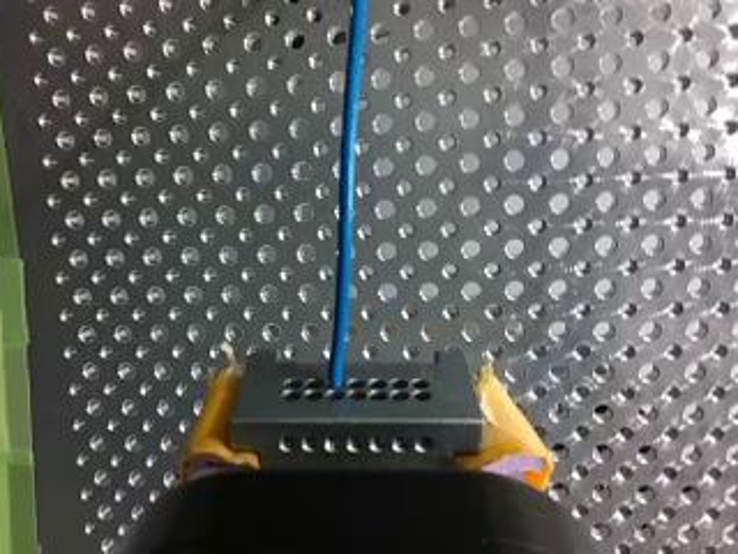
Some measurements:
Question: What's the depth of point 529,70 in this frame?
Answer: 31.6 cm

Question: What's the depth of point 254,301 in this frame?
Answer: 34.8 cm

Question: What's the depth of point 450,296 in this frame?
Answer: 33.5 cm

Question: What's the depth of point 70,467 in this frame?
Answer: 37.5 cm

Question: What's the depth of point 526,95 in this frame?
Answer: 31.7 cm

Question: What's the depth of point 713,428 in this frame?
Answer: 32.9 cm

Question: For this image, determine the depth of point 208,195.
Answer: 34.5 cm

